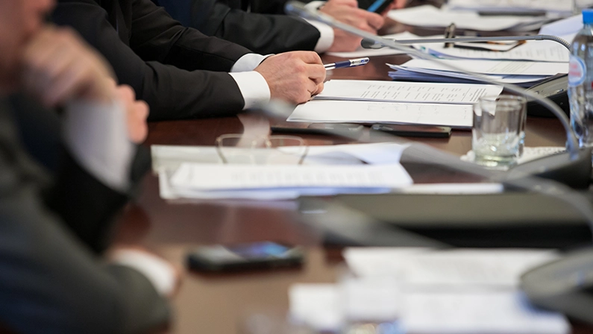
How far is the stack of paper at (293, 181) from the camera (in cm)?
255.4
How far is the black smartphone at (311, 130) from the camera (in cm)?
281.6
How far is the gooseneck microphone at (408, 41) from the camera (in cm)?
314.9
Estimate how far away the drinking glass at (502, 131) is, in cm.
266.7
